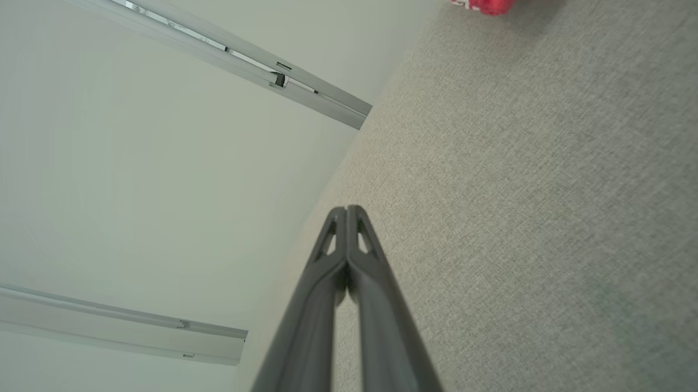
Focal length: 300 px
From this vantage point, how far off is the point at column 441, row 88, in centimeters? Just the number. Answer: 27.5
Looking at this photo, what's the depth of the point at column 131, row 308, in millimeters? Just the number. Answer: 1015
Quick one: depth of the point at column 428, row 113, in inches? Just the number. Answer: 11.0
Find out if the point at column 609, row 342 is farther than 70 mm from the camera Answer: Yes
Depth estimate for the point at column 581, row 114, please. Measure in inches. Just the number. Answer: 6.2
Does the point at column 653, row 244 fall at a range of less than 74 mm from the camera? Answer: No
